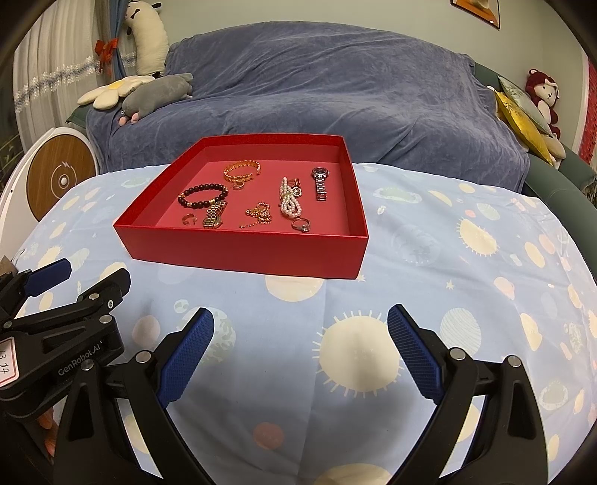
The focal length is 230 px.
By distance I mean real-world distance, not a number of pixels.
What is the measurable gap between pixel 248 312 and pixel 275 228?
0.335 feet

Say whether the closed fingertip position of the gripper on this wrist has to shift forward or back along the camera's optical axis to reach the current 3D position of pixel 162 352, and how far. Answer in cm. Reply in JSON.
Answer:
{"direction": "back", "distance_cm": 6.2}

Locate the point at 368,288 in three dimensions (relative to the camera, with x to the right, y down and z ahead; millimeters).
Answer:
(60, 39, 188)

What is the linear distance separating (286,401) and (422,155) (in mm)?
866

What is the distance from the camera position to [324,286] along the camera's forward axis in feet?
0.627

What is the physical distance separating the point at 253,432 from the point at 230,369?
0.159 ft

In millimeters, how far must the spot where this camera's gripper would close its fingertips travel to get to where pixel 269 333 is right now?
49

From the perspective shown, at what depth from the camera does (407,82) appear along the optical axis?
0.894m

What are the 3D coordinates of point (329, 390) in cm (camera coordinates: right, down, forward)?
(2.0, 9.8, 12.8)

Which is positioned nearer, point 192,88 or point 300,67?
point 300,67

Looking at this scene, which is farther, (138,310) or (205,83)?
(205,83)

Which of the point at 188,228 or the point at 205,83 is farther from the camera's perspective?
the point at 205,83

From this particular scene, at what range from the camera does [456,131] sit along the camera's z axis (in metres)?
0.677

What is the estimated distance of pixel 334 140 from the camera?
0.335m

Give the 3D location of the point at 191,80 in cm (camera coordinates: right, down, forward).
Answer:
(-61.6, -93.5, 97.6)

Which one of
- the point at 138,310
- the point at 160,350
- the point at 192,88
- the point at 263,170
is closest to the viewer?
the point at 160,350

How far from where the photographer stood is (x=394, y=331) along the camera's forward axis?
10.0 cm

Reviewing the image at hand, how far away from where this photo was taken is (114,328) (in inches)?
2.97

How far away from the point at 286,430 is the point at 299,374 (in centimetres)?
4.1

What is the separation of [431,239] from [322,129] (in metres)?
0.638

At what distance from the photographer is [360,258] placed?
0.175 m

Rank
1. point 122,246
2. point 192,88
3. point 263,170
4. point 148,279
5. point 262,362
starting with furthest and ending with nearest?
point 192,88
point 263,170
point 122,246
point 148,279
point 262,362

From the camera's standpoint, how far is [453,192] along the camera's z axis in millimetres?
317

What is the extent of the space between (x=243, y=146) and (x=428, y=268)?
1.066 feet

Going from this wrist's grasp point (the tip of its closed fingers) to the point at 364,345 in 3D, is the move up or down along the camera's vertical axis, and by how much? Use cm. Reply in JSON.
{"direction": "down", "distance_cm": 3.9}

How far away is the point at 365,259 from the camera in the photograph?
21.2 centimetres

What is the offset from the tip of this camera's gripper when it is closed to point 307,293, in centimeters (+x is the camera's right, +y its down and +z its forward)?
(0.6, 0.6, 5.7)
